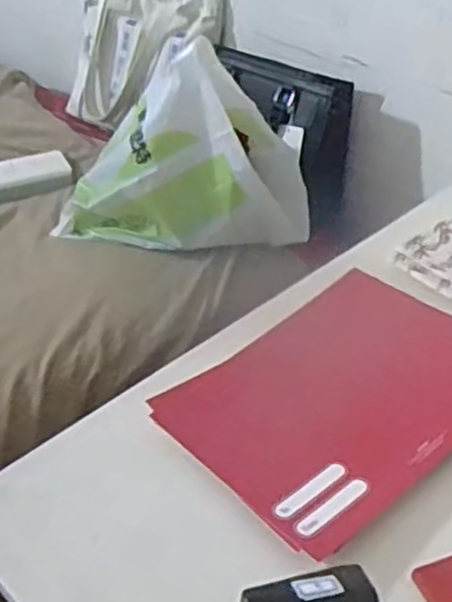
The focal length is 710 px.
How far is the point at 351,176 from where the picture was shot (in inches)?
42.41

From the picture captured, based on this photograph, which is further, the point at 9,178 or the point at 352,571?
the point at 9,178

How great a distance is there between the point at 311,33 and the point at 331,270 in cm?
49.2

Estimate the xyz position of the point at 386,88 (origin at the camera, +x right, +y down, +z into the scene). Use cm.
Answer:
(21.7, -28.7, 101.0)

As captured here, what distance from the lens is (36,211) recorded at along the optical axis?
1068 millimetres

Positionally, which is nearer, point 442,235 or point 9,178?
point 442,235

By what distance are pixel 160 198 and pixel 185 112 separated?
0.117 metres

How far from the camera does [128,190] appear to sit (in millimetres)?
920

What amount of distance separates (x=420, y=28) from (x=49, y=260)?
55.9cm

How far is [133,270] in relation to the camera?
2.972 ft

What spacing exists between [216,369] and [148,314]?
0.271 m

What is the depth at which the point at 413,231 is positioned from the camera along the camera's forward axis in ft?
2.412

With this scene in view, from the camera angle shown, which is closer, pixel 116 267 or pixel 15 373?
pixel 15 373

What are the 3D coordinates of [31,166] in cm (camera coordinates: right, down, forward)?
(-30.5, -20.9, 112.3)

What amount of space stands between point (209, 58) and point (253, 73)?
191 mm

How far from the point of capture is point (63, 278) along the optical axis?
880 millimetres

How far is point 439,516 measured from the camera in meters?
0.488

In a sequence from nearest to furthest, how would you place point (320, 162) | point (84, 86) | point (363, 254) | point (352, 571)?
1. point (352, 571)
2. point (363, 254)
3. point (320, 162)
4. point (84, 86)

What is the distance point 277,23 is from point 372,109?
20.3 cm

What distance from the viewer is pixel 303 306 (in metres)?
0.660

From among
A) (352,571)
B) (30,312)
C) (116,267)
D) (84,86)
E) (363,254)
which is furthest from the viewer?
(84,86)

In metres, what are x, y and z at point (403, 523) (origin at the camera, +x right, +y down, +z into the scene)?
(0.120, 0.151, 0.478)

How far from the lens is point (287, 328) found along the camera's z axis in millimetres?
636
